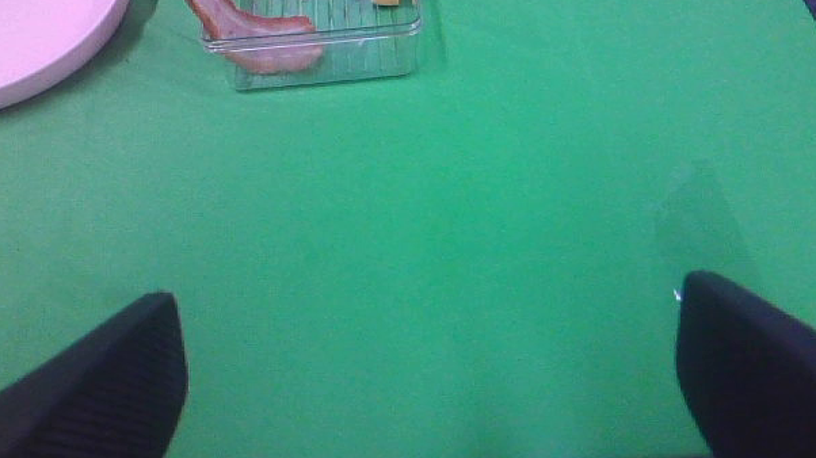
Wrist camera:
The lateral move that lines the hand up with the bacon strip at <222, 21> is 11.4 cm to the left.
The forward offset of the bacon strip at <222, 21> from the gripper's fingertips along the tool axis is 32.0 cm.
